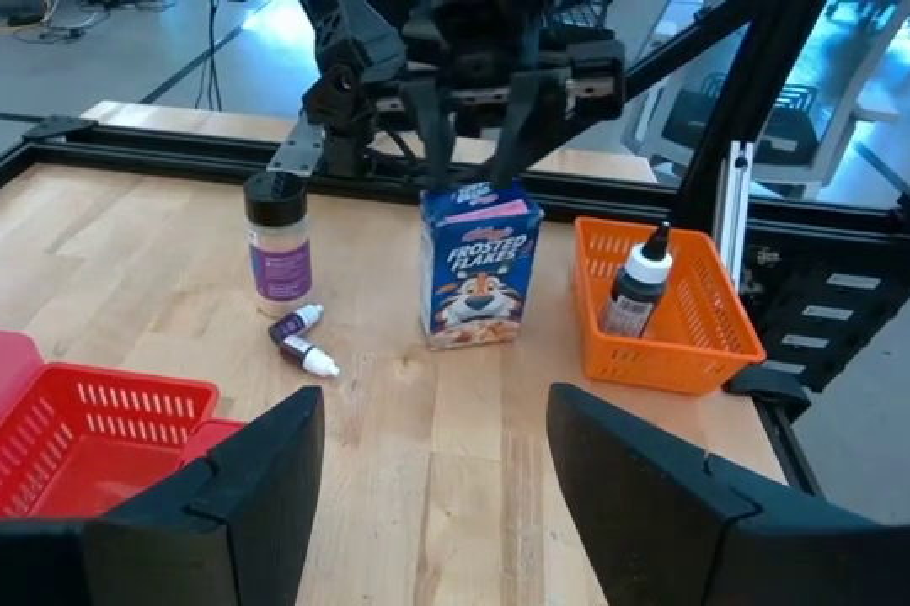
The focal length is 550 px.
how far r the fingers from the blue cereal carton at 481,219
Report lengths in centimetres. Answer in a sentence.
The Euclidean distance from the gripper fingertips to the blue cereal carton is 25.9 centimeters.
Estimate the sideways and vertical offset of the spice jar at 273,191 from the gripper's line of sight. Report lengths in centimetres. Answer in a sentence.
To line the gripper up with the spice jar, it should move 8.7 centimeters left and 0.2 centimeters up.
In image terms, is the red basket tray at 86,445 left of the end effector?
Yep
i need the depth for the red basket tray at 86,445
Report lengths in centimetres. Answer in a sentence.
The range from the camera to the red basket tray at 86,445 is 34.8 centimeters.
